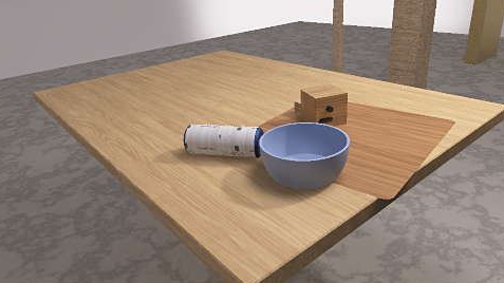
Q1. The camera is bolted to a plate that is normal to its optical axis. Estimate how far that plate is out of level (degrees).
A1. 65 deg

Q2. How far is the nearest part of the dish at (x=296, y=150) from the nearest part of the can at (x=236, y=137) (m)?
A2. 0.016 metres

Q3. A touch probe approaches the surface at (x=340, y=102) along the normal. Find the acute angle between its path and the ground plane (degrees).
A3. 0 deg

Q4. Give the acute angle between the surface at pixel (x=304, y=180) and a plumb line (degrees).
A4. 19 deg

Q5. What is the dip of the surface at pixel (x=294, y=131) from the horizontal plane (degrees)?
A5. 85 deg

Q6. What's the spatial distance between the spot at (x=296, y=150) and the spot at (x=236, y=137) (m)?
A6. 0.105 metres

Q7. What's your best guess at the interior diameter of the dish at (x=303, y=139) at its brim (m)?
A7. 0.129 metres

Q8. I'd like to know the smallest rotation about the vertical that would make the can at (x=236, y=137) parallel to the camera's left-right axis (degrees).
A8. 16 deg

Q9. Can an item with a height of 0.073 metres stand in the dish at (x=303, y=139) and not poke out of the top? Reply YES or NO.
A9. NO

